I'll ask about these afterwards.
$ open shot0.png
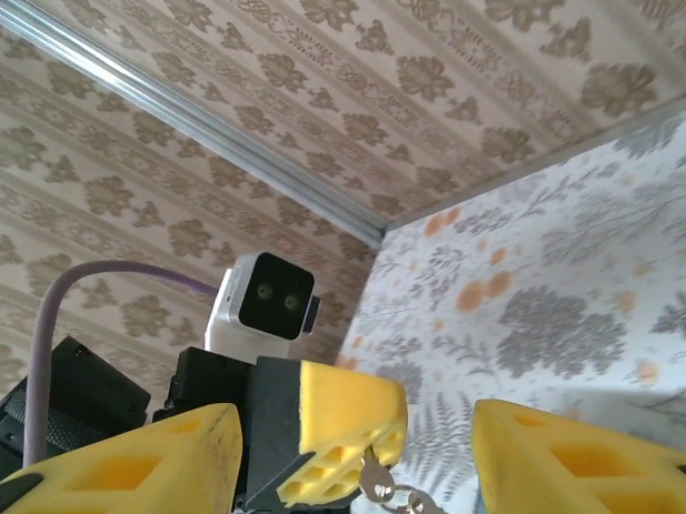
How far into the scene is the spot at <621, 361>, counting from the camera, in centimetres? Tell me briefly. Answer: Close to 30.2 cm.
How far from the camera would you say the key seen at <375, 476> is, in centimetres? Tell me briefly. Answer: Somewhere near 15.6 cm.
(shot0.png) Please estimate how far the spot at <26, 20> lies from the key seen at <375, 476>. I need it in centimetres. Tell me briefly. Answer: About 80.9 cm.
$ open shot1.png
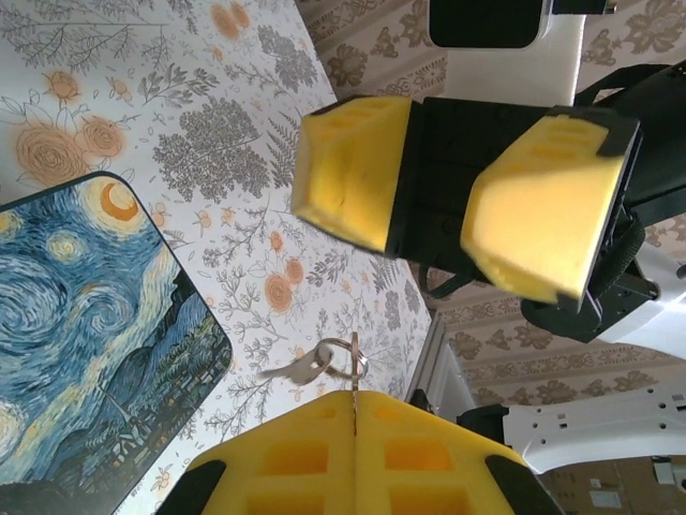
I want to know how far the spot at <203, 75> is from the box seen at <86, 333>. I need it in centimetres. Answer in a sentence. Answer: It's about 31.0 cm.
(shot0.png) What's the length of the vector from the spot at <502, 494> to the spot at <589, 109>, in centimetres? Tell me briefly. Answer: 47.3 cm or so.
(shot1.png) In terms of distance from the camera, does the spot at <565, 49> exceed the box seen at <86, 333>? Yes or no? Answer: no
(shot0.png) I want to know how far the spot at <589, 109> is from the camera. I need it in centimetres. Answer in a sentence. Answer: Its depth is about 44.2 cm.
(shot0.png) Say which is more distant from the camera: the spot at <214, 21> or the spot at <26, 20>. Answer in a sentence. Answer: The more distant is the spot at <26, 20>.
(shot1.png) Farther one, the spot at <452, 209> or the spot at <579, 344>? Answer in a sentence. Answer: That would be the spot at <579, 344>.
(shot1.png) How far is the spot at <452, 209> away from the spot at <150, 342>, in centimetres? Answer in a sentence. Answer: The distance is about 15.8 cm.
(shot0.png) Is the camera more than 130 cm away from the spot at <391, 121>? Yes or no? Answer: no
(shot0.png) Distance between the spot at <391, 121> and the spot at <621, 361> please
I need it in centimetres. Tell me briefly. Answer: 40.2 cm or so.
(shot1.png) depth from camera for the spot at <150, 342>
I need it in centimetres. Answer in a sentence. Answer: The depth is 20.7 cm.
